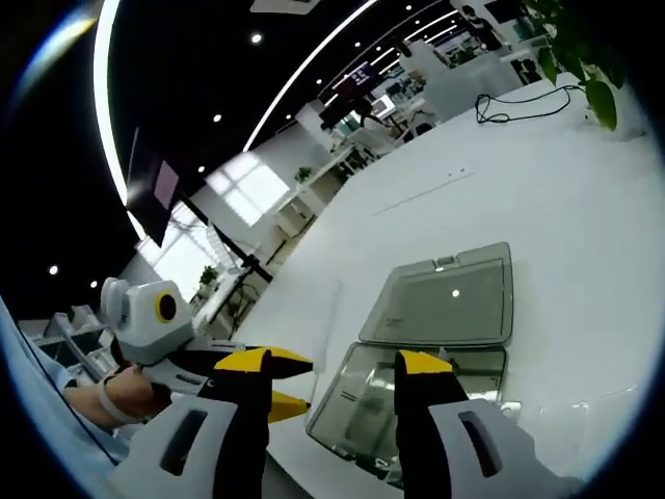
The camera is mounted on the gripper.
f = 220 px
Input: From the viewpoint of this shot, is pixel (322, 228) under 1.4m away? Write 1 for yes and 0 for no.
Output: 1
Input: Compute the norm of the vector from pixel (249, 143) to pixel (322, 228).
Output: ~5.21m
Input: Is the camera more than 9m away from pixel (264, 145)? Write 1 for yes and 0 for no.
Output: 0
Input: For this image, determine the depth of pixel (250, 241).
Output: ~4.68m
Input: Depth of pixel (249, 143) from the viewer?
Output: ~4.79m
